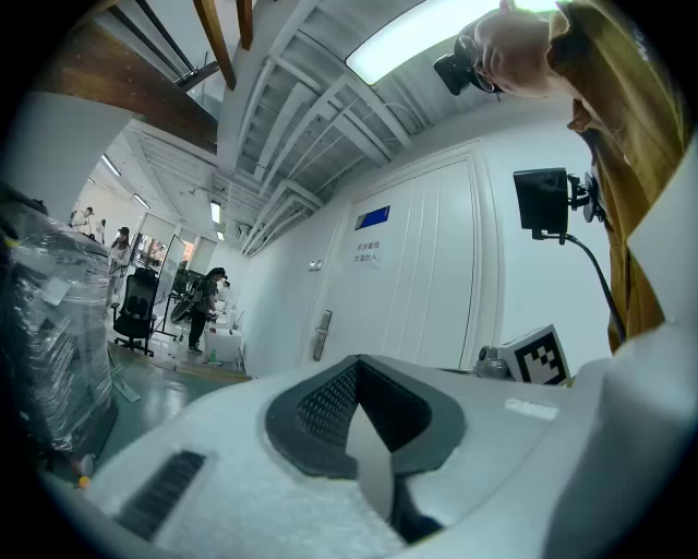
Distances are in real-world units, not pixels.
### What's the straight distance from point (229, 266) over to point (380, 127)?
5.93 metres

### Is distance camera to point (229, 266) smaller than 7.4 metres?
Yes

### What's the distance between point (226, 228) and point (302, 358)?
4.64 metres

